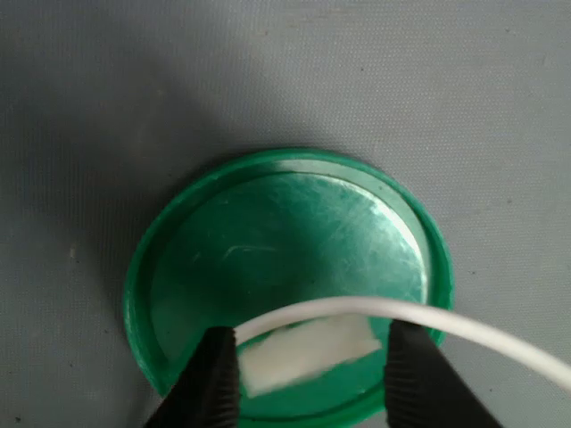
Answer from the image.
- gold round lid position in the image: not in frame
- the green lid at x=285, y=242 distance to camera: 0.143 meters
